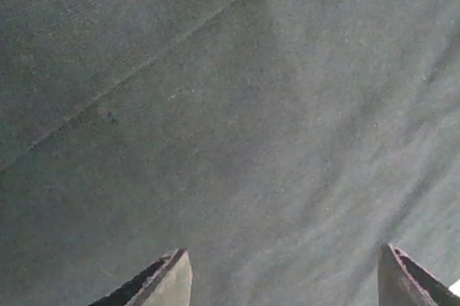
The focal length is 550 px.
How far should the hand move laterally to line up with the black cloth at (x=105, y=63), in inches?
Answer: Probably 1.7 inches left.
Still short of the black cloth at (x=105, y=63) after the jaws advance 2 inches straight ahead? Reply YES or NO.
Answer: NO
